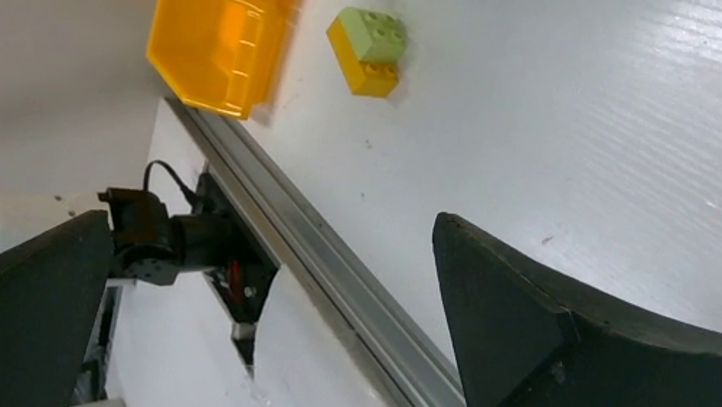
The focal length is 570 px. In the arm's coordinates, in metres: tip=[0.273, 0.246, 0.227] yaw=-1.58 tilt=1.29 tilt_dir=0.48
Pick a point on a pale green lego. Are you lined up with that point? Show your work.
Pale green lego: pixel (376, 33)
Going straight down, the gripper lands at: (669, 228)
Offset right in the image ≈ -0.164 m
Offset up in the image ≈ 0.136 m
Image right, in the arm's axes = (cos(yaw), sin(yaw)) = (cos(-1.58), sin(-1.58)) = (-0.009, -1.000)
Image up, in the arm's axes = (-sin(yaw), cos(yaw)) = (1.000, -0.009)
Move = offset right · image right + offset up · image up = -0.164 · (-0.009, -1.000) + 0.136 · (1.000, -0.009) = (0.137, 0.163) m
Goal = tip + move = (0.273, 0.246) + (0.137, 0.163) = (0.410, 0.409) m
Distance to move = √(0.137² + 0.163²) = 0.213 m
Lined up (within 0.02 m)? 0.213 ≥ 0.02, so no
